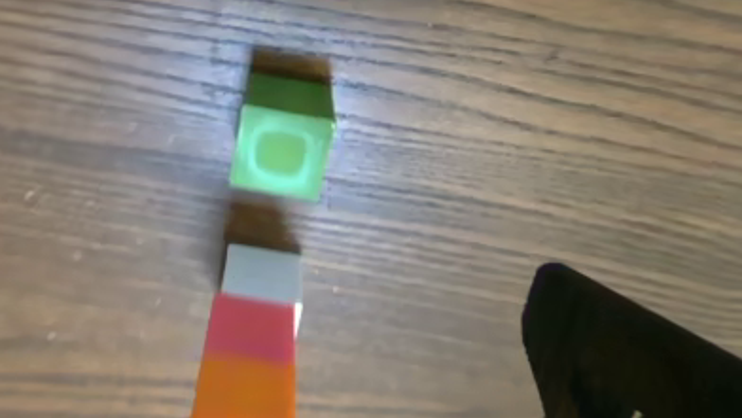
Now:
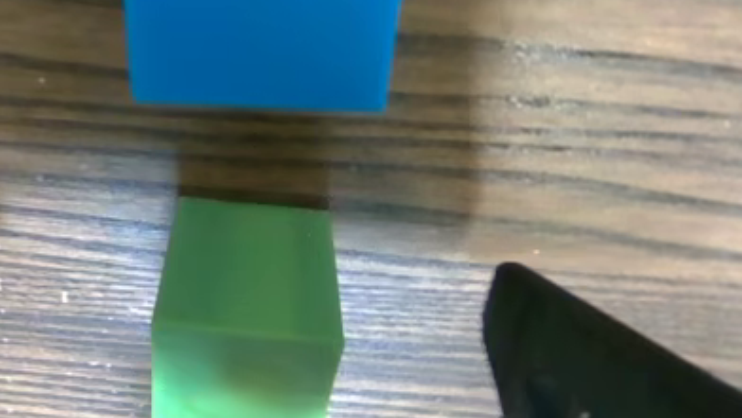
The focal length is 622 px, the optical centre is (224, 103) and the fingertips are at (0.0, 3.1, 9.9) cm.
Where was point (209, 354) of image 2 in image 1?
[269, 121]
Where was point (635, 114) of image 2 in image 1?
[488, 37]
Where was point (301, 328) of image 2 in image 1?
[316, 112]
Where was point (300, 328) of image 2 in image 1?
[316, 113]
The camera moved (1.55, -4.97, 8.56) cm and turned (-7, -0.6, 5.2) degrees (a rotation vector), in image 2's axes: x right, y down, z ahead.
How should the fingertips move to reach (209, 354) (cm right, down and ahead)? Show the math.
In image 1: (269, 121)
Lens distortion: small
Without the rotation = (269, 121) rotated by (7, 0.6, -5.2) degrees = (274, 40)
Disparity in y = 40 - 354 = -314 px
Pixels from centre = 40 - 103 = -63 px
Depth = (focal length * move down - pixels from centre * move ahead) / disparity = (622 * (-4.97) - (-63) * 8.56) / (-314) = (-3091.34 - (-539.28)) / (-314) = -2552.06 / (-314) = 8.1 cm
Right of the camera = (x - centre x) * depth / focal length = (209 - 224) * 8.1 / 622 = -0.2 cm
Down from the camera = (y - centre y) * depth / focal length = (354 - 103) * 8.1 / 622 = 3.3 cm
From the fingertips = (right, down, depth) - fingertips = (-0.2, 3.3, 8.1) - (0.0, 3.1, 9.9) = (-0.2, 0.2, -1.8) cm
Between the fingers? yes
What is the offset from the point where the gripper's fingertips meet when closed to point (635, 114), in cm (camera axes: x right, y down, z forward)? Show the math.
In image 1: (488, 37)
Lens distortion: small
Without the rotation = (488, 37) rotated by (7, 0.6, -5.2) degrees = (491, -67)
Disparity in y = -67 - 114 = -181 px
Pixels from centre = -67 - 103 = -170 px
Depth = (focal length * move down - pixels from centre * move ahead) / disparity = (622 * (-4.97) - (-170) * 8.56) / (-181) = (-3091.34 - (-1455.2)) / (-181) = -1636.14 / (-181) = 9.0 cm
Right of the camera = (x - centre x) * depth / focal length = (635 - 224) * 9.0 / 622 = 5.9 cm
Down from the camera = (y - centre y) * depth / focal length = (114 - 103) * 9.0 / 622 = 0.2 cm
From the fingertips = (right, down, depth) - fingertips = (5.9, 0.2, 9.0) - (0.0, 3.1, 9.9) = (5.9, -2.9, -0.9) cm
Between the fingers? no
